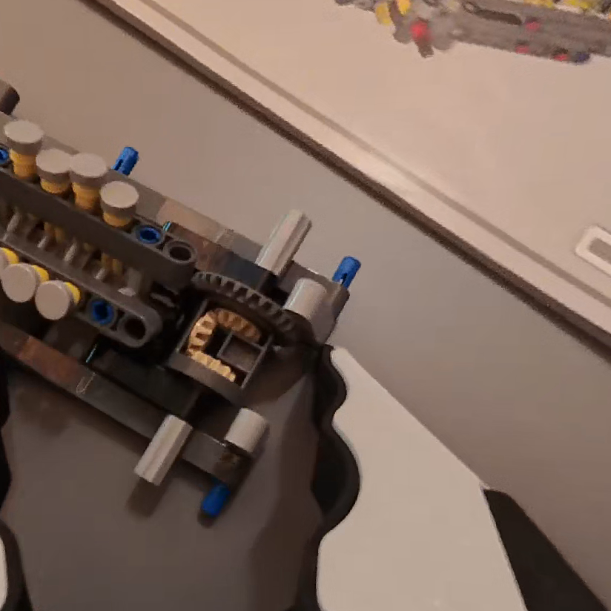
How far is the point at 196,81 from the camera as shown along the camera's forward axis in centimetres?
18.1

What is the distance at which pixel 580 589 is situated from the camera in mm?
79

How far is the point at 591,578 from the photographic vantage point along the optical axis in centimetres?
14.8

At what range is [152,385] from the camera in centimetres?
13.8

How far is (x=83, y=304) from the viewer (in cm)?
12.3

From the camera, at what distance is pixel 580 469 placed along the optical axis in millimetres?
157

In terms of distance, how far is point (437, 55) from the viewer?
0.626ft

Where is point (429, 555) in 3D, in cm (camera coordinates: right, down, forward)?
(1.6, 3.3, 8.0)

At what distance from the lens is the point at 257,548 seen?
13.8 centimetres

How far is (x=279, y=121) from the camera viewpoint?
0.178 m
